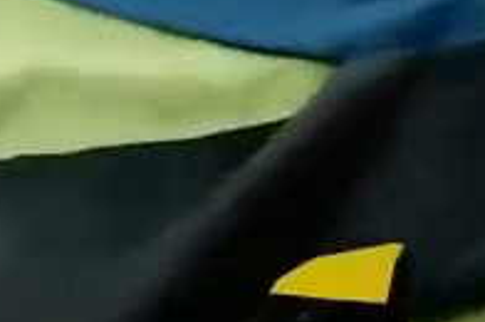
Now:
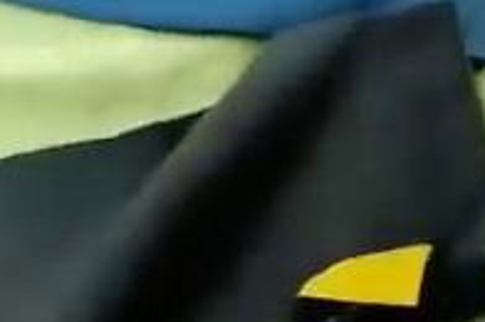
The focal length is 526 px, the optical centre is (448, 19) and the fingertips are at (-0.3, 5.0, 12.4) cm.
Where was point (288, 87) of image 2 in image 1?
[354, 107]
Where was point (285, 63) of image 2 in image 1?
[353, 85]
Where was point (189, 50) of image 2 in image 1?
[262, 67]
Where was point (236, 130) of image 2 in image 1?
[307, 139]
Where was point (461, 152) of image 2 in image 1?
out of view
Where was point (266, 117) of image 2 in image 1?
[334, 131]
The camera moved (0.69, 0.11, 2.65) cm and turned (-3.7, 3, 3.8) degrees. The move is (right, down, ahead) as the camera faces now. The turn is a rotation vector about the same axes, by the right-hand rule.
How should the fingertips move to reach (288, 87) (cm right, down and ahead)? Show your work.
In image 1: (354, 107)
Lens distortion: too large to triangulate
Depth ≈ 14.0 cm
Right of the camera ≈ -4.4 cm
Down from the camera ≈ 1.9 cm
Offset = (right, down, depth) - fingertips = (-4.4, 1.9, 14.0) - (-0.3, 5.0, 12.4) = (-4.1, -3.1, 1.6) cm
Between the fingers? no
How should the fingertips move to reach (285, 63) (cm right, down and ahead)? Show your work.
In image 1: (353, 85)
Lens distortion: too large to triangulate
Depth ≈ 14.4 cm
Right of the camera ≈ -4.6 cm
Down from the camera ≈ 1.3 cm
Offset = (right, down, depth) - fingertips = (-4.6, 1.3, 14.4) - (-0.3, 5.0, 12.4) = (-4.3, -3.7, 2.0) cm
Between the fingers? no
